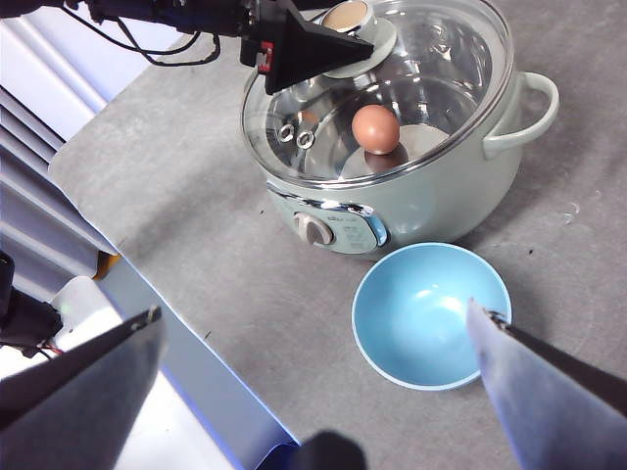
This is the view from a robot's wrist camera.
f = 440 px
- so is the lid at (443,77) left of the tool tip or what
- no
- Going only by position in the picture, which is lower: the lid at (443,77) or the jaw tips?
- The jaw tips are lower in the picture.
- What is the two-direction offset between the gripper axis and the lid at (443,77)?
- In the tool frame, pointing the fingers straight at the lid at (443,77) calls for a shift of 122 millimetres to the right and 58 millimetres up.
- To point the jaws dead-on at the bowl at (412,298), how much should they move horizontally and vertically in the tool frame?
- To line the gripper up with the bowl at (412,298) in its own frame, it should move 82 millimetres to the right and 123 millimetres down.
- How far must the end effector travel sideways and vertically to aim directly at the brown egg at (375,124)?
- Correction is 53 millimetres to the right and 17 millimetres up.
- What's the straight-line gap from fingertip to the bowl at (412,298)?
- 272 millimetres.
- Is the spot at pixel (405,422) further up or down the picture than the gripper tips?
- The spot at pixel (405,422) is further down in the picture.
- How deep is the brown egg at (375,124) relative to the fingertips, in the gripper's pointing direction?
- 316 millimetres along the approach axis.
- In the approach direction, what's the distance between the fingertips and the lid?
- 351 millimetres in the pointing direction.
